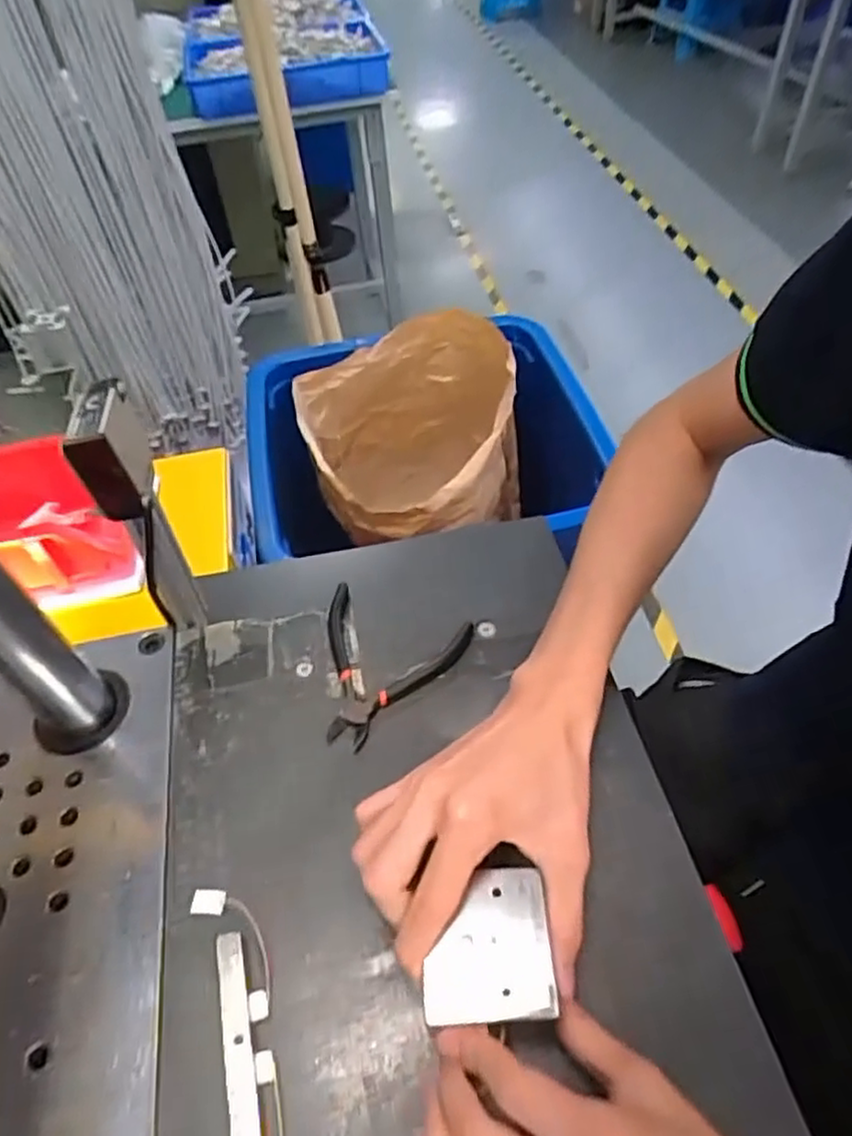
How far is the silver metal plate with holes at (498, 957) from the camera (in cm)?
33.0
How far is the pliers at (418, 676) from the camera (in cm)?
47.0
